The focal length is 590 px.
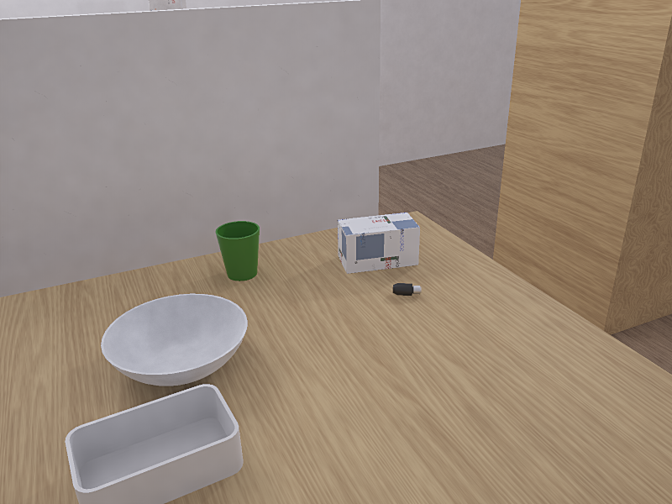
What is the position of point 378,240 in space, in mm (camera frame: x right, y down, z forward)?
(71, -19, 987)

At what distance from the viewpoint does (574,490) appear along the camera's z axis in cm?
58.6

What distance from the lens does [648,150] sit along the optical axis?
1.83 metres

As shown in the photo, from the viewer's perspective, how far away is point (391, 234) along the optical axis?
0.99m

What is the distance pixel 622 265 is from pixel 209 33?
1584 mm

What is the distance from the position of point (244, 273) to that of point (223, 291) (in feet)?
0.16

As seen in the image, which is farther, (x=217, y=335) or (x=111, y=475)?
(x=217, y=335)

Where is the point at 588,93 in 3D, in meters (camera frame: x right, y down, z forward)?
(0.847, -0.531, 1.967)

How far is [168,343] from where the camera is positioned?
32.31 inches

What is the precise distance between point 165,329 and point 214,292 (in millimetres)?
139

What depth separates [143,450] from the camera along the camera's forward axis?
0.64m

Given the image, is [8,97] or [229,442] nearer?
[229,442]

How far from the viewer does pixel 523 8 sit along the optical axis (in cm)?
215.6

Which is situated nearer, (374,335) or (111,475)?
(111,475)

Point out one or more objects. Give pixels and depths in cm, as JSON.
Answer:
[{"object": "box", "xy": [378, 242], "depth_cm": 98.8}, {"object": "plug", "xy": [406, 289], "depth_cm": 92.2}, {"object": "tray", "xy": [153, 444], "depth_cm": 65.2}, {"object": "bowl", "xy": [175, 338], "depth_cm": 82.9}]

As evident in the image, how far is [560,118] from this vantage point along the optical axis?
2101 millimetres

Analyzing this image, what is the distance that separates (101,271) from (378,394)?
0.74 meters

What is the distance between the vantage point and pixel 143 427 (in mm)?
650
